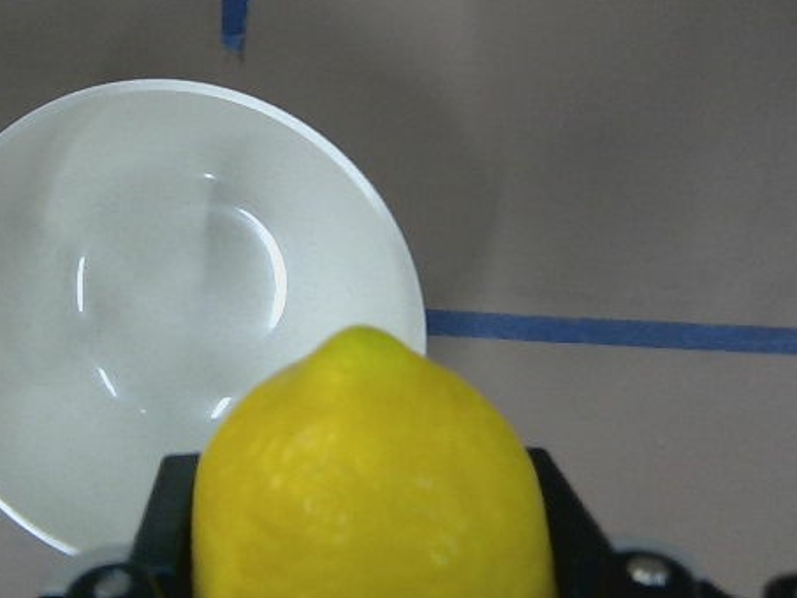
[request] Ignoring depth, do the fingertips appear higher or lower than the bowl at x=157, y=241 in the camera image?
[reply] The fingertips are lower in the camera image.
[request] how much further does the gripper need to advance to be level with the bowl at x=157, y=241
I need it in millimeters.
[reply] Ignoring sideways offset, the bowl at x=157, y=241 is ahead of the fingertips along the approach axis by 145 millimeters.
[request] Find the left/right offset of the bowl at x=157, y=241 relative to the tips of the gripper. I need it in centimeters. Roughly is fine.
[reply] Lining my fingers up with the bowl at x=157, y=241 takes a sideways move of 6 centimeters left.
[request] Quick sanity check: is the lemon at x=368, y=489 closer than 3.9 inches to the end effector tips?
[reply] Yes.
